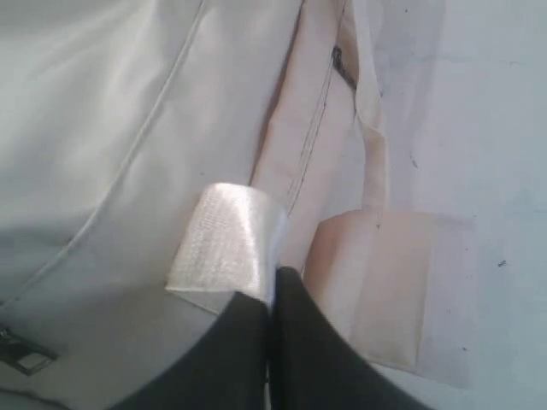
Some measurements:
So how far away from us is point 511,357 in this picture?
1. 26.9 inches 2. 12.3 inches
2.
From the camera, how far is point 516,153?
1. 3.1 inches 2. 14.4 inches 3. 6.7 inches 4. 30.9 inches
2.
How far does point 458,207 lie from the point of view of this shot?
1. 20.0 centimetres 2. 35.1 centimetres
2.
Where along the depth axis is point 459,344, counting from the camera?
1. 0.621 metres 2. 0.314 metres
2.
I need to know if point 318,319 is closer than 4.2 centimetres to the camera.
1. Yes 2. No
2.
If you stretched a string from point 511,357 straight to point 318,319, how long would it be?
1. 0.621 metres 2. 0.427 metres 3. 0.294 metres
3.
